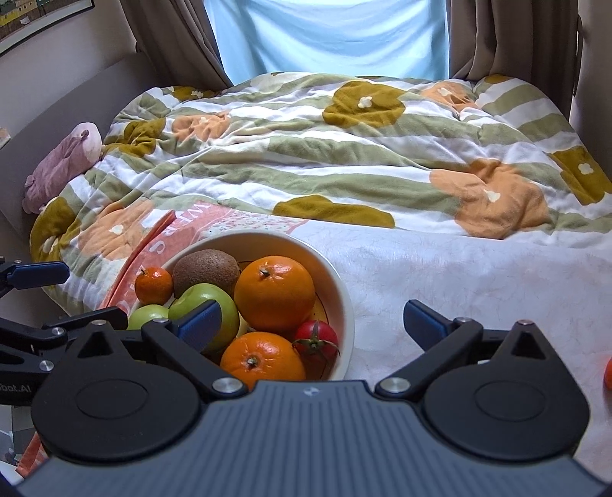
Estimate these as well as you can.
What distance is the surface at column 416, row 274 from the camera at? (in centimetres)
About 24.4 centimetres.

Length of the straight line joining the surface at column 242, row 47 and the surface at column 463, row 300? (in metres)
My estimate is 1.570 metres.

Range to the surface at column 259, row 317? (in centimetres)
That's 19.8 centimetres.

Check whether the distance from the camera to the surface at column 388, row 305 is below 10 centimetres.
No

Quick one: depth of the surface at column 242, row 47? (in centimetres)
126.2 centimetres or so.

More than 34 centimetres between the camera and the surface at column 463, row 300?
No

